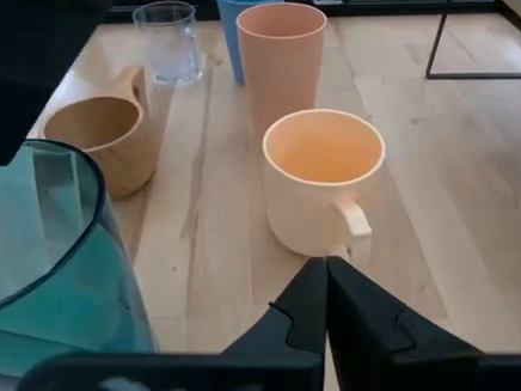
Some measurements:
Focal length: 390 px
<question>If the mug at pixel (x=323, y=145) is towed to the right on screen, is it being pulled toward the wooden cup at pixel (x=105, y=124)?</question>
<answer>No.</answer>
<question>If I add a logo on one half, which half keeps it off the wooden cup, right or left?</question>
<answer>Right.</answer>
